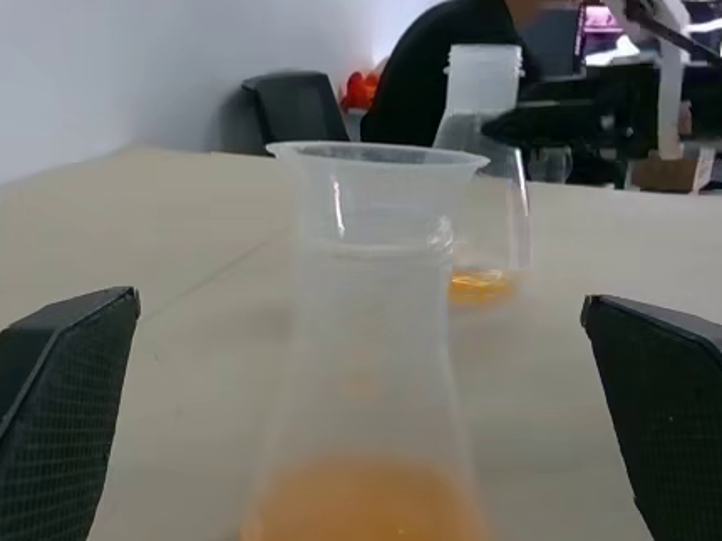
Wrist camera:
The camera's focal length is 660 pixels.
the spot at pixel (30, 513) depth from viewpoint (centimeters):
6.3
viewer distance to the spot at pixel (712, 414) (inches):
2.9
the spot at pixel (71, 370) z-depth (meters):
0.073
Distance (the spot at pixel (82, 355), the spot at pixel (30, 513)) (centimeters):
1.9
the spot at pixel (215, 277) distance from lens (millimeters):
483
